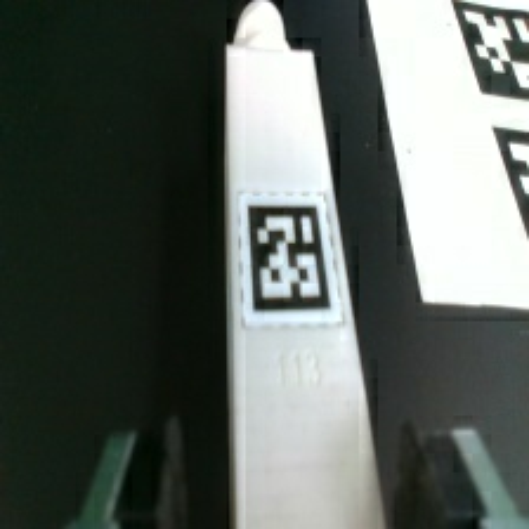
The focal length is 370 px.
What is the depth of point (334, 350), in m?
0.09
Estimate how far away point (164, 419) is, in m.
0.11
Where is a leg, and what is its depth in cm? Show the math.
Location: (296, 355)
Endpoints: (226, 273), (344, 261)
Size in pixels = √((344 − 226)² + (273 − 261)²) = 119 px
True size ≈ 3.0 cm
Depth = focal length × true size ÷ size in pixels = 370 × 3.0 ÷ 119 = 9.3 cm
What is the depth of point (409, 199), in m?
0.15
